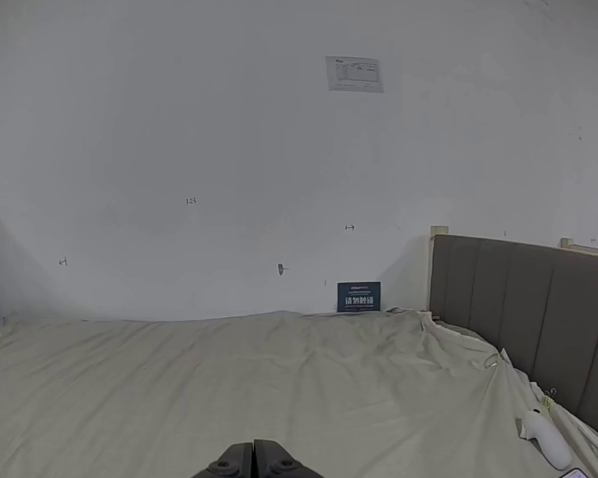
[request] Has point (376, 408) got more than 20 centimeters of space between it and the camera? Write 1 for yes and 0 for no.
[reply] 1
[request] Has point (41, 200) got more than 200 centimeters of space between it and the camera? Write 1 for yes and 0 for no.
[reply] 0
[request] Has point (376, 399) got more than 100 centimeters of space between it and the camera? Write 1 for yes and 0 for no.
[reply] 0
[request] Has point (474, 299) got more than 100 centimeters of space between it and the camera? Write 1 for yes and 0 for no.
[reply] 0
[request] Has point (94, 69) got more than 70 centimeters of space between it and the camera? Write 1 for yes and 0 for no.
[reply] 1
